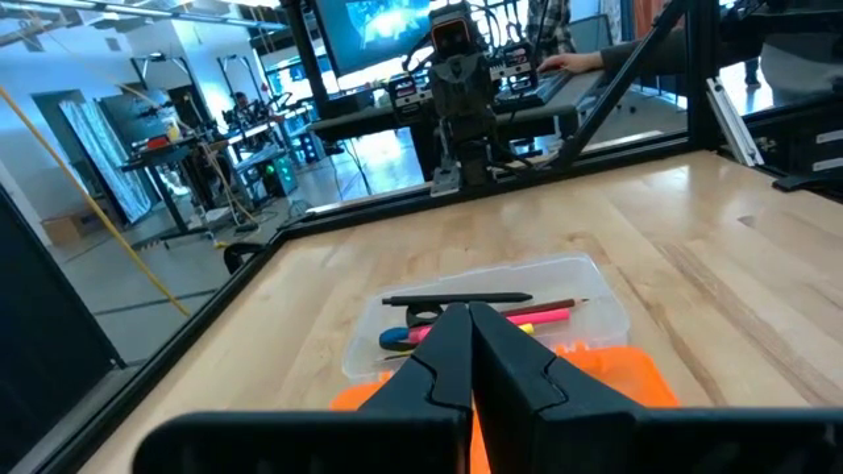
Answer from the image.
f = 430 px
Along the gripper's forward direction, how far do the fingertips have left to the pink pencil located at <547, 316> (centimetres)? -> 22.9 cm
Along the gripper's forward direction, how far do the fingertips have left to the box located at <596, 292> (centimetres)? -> 26.0 cm
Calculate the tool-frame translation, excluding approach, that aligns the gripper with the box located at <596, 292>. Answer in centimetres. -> 14.8 cm to the right, then 12.5 cm down
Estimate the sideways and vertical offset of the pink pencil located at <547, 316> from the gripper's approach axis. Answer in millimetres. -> 95 mm to the right, then 132 mm down
